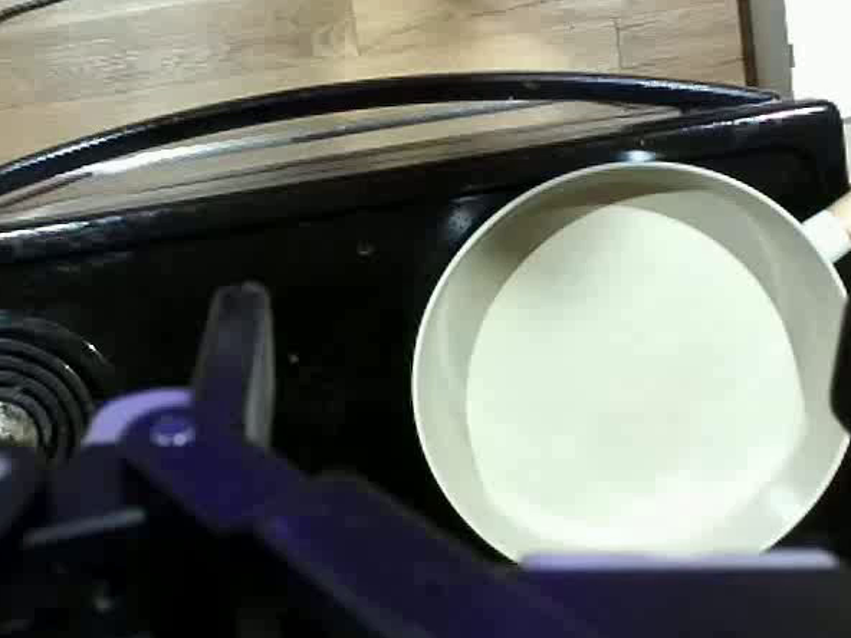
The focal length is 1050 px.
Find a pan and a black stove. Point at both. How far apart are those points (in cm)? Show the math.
Pan: pixel (627, 427), depth ~ 72.8 cm
Black stove: pixel (7, 305), depth ~ 74.0 cm
Difference across the image ~ 44.0 cm
Depth difference = 74.0 - 72.8 = 1.2 cm
Total distance = sqrt(difference across the image**2 + depth difference**2) = sqrt(44.0**2 + 1.2**2) = 44.0 cm
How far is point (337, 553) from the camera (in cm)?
8.9
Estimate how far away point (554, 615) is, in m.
0.08
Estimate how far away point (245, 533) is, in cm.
9.3
